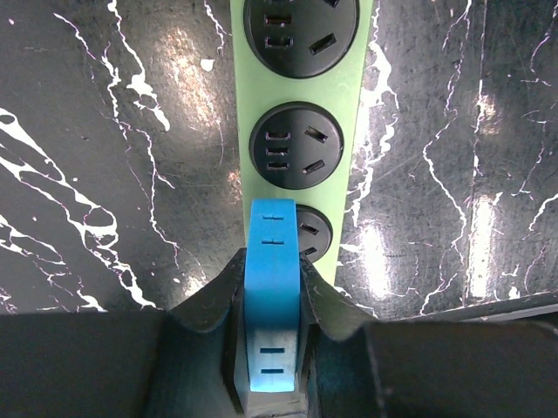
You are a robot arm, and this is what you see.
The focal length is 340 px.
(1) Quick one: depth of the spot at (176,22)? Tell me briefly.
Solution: Approximately 5.2 in.
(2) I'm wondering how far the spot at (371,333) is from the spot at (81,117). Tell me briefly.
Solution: 6.4 in or so.
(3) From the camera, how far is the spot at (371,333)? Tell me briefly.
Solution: It's about 1.6 in away.
